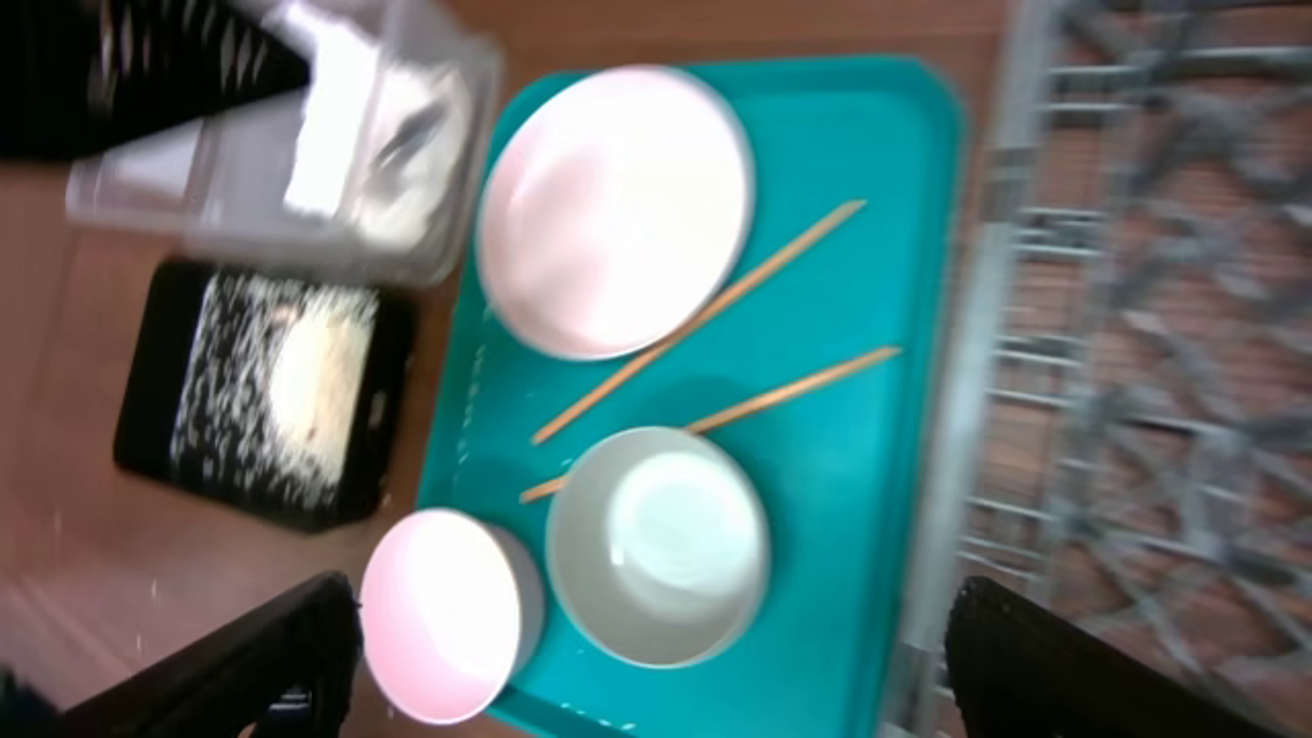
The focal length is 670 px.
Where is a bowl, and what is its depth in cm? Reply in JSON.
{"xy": [659, 536], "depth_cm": 37.9}
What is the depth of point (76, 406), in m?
0.66
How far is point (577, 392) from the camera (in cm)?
42.3
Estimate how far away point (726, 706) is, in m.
0.36
